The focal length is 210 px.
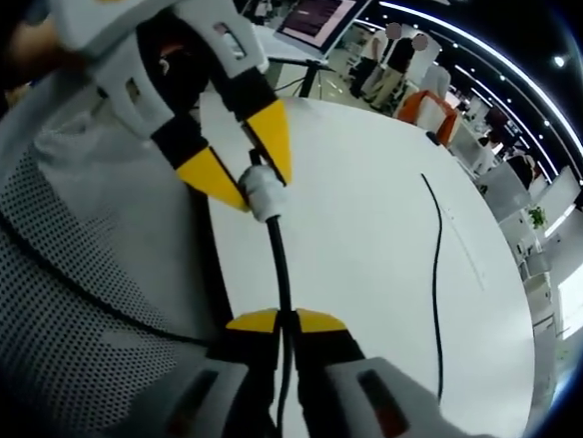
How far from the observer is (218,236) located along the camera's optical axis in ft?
0.841

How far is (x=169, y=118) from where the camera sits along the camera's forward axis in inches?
3.20

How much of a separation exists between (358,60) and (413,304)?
5102mm

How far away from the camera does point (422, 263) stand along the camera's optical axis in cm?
33.8

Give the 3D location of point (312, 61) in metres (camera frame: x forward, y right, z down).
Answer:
(0.417, 0.055, -0.392)

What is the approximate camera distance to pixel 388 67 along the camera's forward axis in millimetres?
2740

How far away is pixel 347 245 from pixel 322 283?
0.078m

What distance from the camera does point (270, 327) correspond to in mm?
85

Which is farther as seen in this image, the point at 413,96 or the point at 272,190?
the point at 413,96

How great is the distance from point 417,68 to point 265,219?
214.81 inches

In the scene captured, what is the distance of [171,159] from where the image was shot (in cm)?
9.1

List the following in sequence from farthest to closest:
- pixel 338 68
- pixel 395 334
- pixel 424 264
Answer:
pixel 338 68, pixel 424 264, pixel 395 334

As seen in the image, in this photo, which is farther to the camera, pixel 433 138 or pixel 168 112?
pixel 433 138

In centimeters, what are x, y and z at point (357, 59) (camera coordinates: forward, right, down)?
(366.6, 155.1, -367.9)

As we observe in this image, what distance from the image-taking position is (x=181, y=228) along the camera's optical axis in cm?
24.8

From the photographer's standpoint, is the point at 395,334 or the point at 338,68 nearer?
the point at 395,334

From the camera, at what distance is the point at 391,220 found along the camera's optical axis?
376 mm

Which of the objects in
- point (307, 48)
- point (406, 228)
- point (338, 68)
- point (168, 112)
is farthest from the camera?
point (338, 68)

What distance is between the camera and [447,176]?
2.122ft

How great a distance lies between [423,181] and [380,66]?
391.9 cm

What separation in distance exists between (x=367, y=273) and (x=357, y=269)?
0.059 feet

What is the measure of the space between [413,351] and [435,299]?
4.53 inches

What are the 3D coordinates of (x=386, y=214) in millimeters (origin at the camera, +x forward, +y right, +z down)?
(381, 186, -8)
